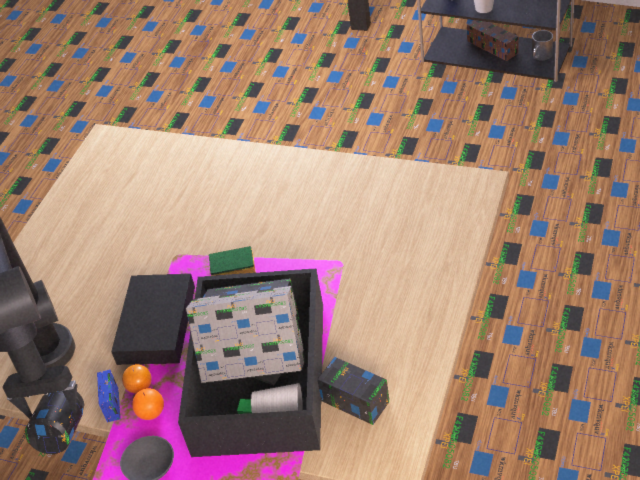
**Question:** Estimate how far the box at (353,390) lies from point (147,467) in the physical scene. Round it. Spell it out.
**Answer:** forty-four centimetres

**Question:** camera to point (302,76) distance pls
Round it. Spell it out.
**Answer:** four hundred centimetres

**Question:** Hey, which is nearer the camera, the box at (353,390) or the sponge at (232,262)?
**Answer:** the box

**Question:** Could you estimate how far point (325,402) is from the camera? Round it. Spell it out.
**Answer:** two hundred seventeen centimetres

